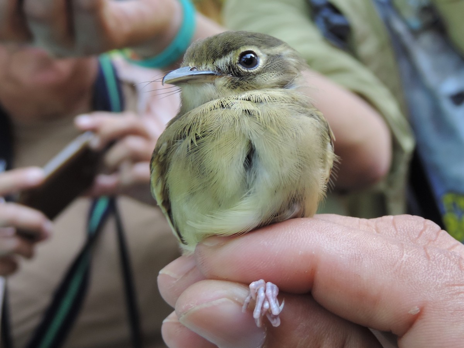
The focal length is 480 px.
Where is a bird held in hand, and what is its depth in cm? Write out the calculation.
Location: (241, 145)
Edges: (243, 33), (257, 324)
Span in the image = √((257 − 243)² + (324 − 33)²) = 291 px
Actual span ≈ 6.8 cm
Distance from the camera = focal length × actual span / span in the image = 480 × 6.8 / 291 = 11.2 cm
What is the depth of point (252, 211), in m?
0.107
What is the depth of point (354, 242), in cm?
10.9
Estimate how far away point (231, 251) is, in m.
0.113
